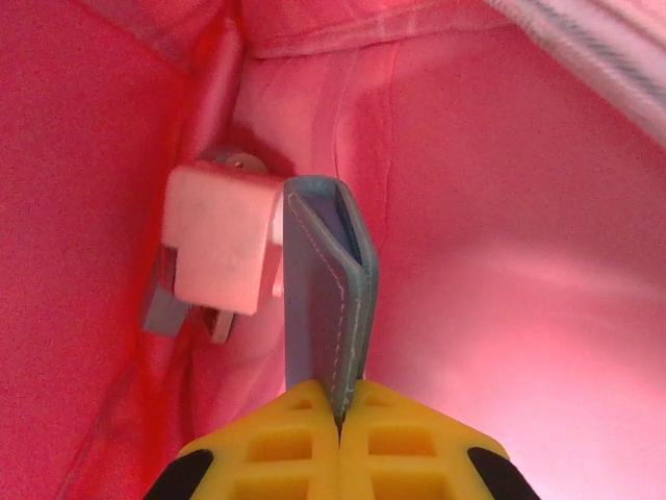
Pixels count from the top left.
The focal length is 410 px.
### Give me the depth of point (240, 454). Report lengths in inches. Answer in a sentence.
The z-distance from the camera to point (240, 454) is 2.5 inches.

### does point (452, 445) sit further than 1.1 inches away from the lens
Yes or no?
yes

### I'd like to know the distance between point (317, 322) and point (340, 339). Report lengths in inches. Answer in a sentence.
The actual distance between point (317, 322) and point (340, 339) is close to 0.5 inches.

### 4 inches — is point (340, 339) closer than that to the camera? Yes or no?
yes

